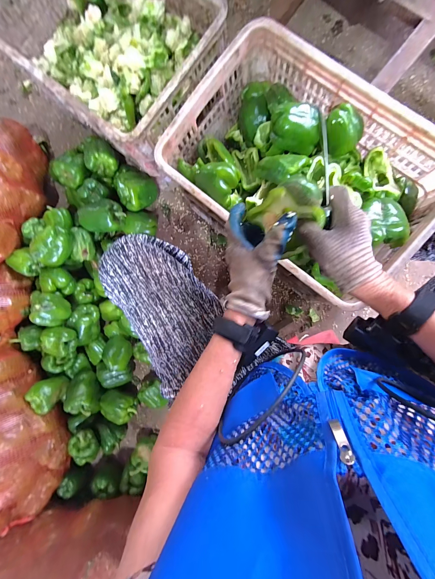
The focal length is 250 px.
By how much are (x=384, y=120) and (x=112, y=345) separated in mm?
834

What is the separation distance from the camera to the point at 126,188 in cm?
72.0

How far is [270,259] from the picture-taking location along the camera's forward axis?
12.20 inches

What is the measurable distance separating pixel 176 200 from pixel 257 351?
0.604 metres

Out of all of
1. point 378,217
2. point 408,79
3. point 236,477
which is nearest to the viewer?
point 236,477

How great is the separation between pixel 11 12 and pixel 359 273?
103.2 cm

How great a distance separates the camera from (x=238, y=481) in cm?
20.9

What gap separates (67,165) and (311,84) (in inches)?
25.73

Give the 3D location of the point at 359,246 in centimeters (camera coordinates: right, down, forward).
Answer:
(16.5, -5.0, 29.2)

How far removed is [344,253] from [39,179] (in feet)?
2.984

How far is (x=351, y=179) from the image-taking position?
1.583 ft

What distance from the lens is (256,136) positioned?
22.19 inches

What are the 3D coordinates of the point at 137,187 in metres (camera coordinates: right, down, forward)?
(-0.227, -0.291, 0.712)

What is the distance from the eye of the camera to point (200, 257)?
2.614ft

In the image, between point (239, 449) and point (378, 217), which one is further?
point (378, 217)

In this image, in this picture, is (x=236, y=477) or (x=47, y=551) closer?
(x=236, y=477)

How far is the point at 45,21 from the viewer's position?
69.2cm

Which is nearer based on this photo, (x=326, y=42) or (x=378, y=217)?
(x=378, y=217)

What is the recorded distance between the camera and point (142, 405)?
82.5cm

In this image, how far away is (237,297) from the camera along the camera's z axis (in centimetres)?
31.8

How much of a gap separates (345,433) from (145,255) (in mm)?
356

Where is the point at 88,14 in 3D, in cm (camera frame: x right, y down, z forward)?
(-31.8, -68.3, 62.1)

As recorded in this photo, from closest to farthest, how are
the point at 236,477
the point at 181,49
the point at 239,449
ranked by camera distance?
the point at 236,477
the point at 239,449
the point at 181,49
